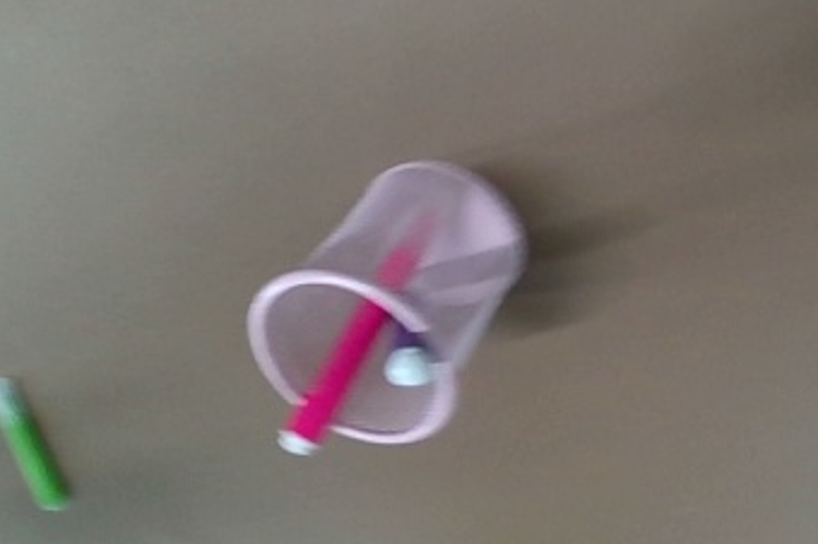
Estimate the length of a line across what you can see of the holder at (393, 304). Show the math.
Physical span ≈ 8.1 cm
Edge pixels: (320, 245), (459, 392)
Span in pixels = √((459 − 320)² + (392 − 245)²) = 202 px
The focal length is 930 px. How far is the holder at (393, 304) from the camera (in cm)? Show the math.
Distance = focal length × physical span / span in pixels = 930 × 8.1 / 202 = 37.3 cm
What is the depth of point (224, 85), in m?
0.449
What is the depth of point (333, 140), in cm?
44.6
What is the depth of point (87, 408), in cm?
64.8
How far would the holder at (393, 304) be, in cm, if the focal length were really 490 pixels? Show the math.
Distance = focal length × physical span / span in pixels = 490 × 8.1 / 202 = 19.6 cm
